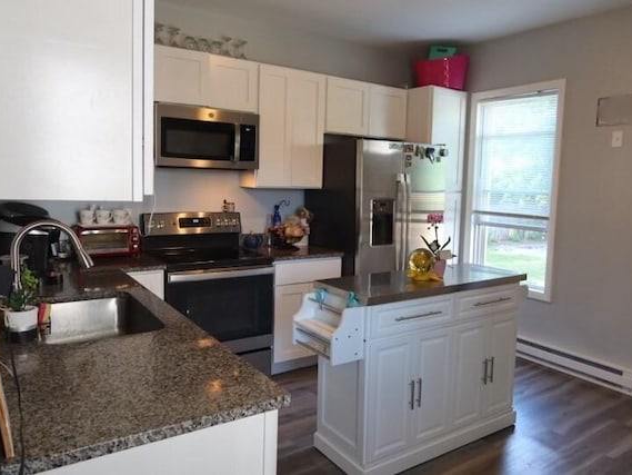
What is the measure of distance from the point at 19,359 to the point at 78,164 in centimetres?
75

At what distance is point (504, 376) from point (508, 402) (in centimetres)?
17

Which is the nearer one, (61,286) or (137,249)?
(61,286)

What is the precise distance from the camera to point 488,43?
14.2ft

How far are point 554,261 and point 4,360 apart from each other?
3774 mm

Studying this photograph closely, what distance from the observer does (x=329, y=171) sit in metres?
3.93

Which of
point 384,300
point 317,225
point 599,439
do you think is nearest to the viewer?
point 384,300

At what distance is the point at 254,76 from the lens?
11.8 ft

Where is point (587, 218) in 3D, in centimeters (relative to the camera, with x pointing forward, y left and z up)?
(368, -206, 14)

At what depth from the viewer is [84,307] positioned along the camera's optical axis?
2057 mm

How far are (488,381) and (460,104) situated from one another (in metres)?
2.66

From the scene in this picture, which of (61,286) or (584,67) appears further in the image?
(584,67)

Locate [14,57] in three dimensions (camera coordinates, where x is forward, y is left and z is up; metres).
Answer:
(0.86, 0.52, 0.31)

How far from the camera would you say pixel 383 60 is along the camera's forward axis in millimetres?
4689

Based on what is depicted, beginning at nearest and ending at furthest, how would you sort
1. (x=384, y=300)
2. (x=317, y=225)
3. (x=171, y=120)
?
(x=384, y=300)
(x=171, y=120)
(x=317, y=225)

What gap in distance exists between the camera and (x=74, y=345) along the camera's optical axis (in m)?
1.51

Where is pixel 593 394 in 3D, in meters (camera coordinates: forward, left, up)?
(3.40, -1.95, -1.10)

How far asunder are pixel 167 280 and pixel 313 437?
1.30 metres

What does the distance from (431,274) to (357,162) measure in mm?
1334

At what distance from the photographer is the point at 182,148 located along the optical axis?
11.0ft

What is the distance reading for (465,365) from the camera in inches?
103

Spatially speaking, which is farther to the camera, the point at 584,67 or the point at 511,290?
the point at 584,67

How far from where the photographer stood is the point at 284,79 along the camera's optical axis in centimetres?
372
